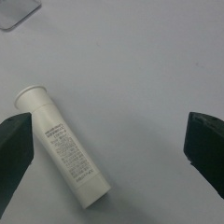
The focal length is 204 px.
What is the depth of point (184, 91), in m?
0.18
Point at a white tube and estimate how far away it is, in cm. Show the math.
Location: (63, 150)
Edges: (24, 88), (98, 199)
Apparent size = √((98 − 24)² + (199 − 88)²) = 133 px
Actual size ≈ 8.8 cm
Distance = focal length × actual size / apparent size = 204 × 8.8 / 133 = 13.5 cm
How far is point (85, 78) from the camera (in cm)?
18.3
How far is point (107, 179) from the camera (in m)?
0.14
